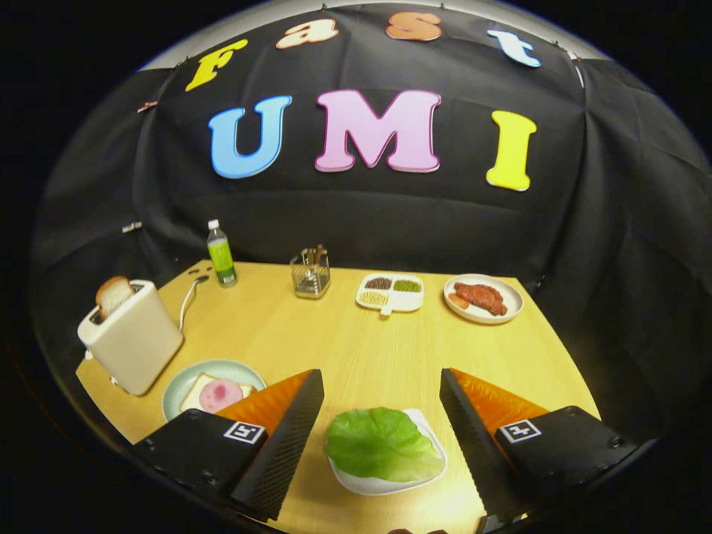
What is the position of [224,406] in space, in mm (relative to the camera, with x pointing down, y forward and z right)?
(218, 249, -195)

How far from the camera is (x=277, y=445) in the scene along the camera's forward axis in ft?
0.208

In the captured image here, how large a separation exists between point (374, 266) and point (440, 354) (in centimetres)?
45.5

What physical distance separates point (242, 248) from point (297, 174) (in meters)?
0.375

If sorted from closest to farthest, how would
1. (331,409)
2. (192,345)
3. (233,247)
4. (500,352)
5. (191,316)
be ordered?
(331,409) → (500,352) → (192,345) → (191,316) → (233,247)

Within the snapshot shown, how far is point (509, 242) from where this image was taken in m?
0.689

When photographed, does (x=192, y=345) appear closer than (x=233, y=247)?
Yes

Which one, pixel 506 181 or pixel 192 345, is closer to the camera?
pixel 192 345

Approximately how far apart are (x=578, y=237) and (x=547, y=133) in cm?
43.2

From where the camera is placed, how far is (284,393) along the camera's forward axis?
0.110 m

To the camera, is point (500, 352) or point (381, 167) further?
point (381, 167)

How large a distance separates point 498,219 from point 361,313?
0.536 metres

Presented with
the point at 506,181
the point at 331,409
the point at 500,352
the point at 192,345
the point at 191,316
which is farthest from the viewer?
the point at 506,181

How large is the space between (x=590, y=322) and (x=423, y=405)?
747 millimetres

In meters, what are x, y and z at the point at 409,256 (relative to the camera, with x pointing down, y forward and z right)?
(-0.040, 0.758, 0.170)

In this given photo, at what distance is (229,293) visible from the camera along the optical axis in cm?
62.8

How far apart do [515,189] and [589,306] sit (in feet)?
1.774

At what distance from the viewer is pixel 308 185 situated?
0.698 metres

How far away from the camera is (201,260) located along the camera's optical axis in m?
0.910

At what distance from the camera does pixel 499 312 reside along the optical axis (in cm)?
45.4

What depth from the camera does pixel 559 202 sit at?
0.589 meters

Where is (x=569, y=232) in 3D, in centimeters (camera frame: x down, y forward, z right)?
(-15.6, 60.8, 75.0)

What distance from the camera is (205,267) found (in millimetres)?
816
